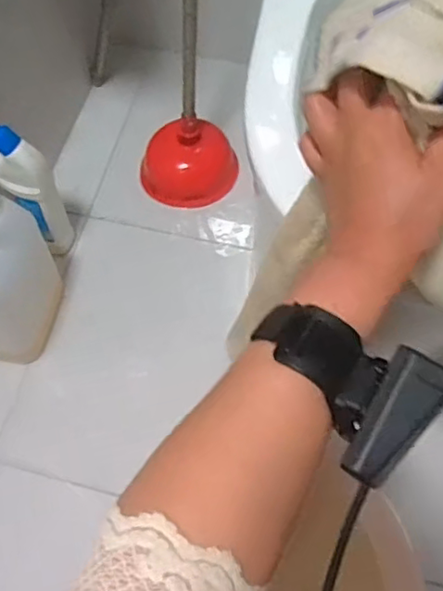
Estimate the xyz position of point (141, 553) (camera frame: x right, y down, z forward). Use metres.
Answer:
(-0.033, 0.105, 0.240)

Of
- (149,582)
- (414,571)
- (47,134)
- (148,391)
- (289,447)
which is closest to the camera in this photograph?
(149,582)

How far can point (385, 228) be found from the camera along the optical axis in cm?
31.5

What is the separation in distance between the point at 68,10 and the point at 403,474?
0.86m

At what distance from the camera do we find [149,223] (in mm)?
962

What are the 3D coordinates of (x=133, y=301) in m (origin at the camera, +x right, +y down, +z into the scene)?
(-0.129, 0.008, 0.864)

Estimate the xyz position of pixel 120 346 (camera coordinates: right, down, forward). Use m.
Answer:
(-0.145, 0.073, 0.848)

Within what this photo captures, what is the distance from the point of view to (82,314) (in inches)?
33.15

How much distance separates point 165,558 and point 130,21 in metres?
0.99

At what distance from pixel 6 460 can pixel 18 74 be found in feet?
1.88

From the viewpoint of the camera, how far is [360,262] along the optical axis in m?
0.32

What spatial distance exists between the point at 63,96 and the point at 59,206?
26.2 cm

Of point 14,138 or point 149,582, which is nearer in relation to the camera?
point 149,582

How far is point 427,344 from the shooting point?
0.83 meters

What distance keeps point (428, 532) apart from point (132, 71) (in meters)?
0.89

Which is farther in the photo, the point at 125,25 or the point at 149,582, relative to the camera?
the point at 125,25

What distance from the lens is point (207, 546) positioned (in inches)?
9.66

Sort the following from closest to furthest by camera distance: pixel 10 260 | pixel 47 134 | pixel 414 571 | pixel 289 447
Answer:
pixel 289 447, pixel 414 571, pixel 10 260, pixel 47 134

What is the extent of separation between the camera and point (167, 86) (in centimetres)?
106.8

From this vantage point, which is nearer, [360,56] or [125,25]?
[360,56]

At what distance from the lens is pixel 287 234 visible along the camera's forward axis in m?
0.46

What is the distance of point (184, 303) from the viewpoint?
2.902ft

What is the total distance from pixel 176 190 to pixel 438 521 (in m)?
0.61
